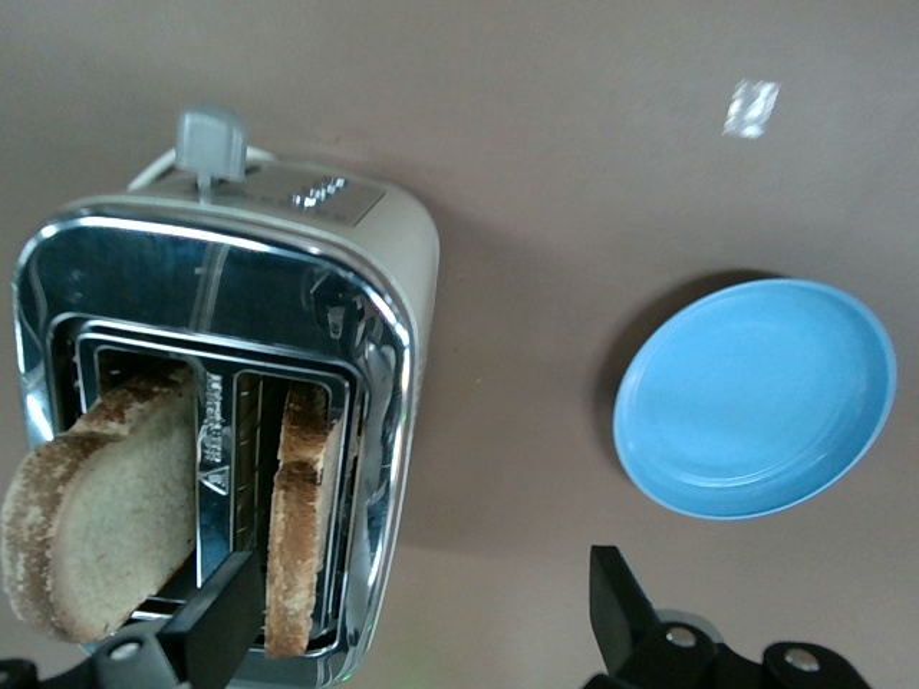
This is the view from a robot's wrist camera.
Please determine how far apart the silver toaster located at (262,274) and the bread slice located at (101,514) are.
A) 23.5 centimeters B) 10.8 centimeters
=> B
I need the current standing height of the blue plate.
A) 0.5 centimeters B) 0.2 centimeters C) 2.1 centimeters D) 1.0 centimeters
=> C
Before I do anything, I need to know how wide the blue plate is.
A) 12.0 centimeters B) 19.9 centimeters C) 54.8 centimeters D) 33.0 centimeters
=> B
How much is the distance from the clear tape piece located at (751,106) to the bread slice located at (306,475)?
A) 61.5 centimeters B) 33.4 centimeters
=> B
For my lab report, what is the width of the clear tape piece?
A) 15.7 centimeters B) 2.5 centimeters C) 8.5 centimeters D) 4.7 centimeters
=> B
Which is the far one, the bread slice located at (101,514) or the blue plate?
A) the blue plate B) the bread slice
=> A
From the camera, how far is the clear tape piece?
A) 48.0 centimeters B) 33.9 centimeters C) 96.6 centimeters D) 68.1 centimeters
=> B
